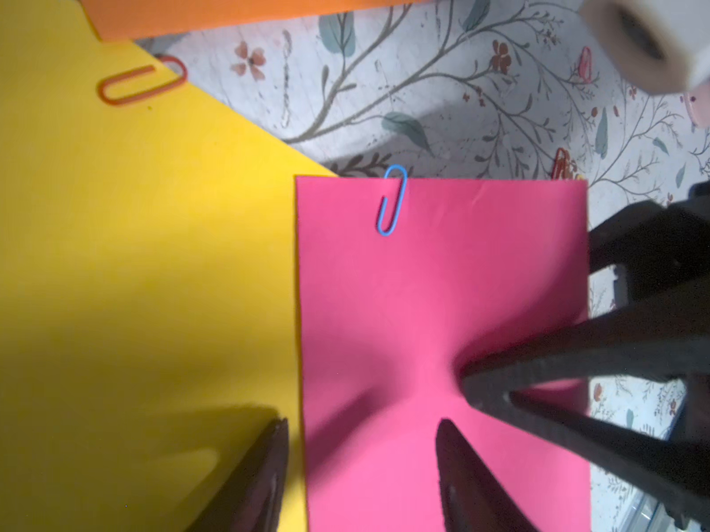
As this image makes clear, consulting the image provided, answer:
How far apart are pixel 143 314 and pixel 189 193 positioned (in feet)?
0.108

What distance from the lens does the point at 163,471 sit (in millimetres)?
83

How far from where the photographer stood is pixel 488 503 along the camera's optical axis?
0.206ft

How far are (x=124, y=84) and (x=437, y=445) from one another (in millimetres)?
129

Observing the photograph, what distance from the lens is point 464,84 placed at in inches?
5.37

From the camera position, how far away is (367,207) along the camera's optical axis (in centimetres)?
10.5

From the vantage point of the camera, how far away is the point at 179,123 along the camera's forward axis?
0.273 ft

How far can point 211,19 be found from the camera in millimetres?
86

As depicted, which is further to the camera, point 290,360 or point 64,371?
point 290,360

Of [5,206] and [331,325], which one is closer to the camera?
[5,206]

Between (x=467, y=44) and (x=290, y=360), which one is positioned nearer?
(x=290, y=360)

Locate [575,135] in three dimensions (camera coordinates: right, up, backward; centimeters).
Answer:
(13.6, 7.5, -18.2)

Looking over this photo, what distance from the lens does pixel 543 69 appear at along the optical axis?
0.542 feet

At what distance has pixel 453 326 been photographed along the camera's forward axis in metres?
0.113

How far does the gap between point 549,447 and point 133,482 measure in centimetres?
14.6

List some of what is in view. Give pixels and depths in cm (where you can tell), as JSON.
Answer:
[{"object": "orange-red wire paperclip", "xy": [141, 82]}, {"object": "small blue bent-wire paperclip", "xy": [392, 200]}, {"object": "plain yellow rectangular paper sheet", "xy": [117, 258], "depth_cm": 7.7}, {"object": "magenta pink rectangular paper sheet", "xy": [430, 285], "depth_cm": 11.1}, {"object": "pink wire paperclip", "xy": [584, 64]}]

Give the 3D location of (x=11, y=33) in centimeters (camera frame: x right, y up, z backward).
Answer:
(-7.7, 4.9, -6.8)

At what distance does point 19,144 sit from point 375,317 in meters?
0.102
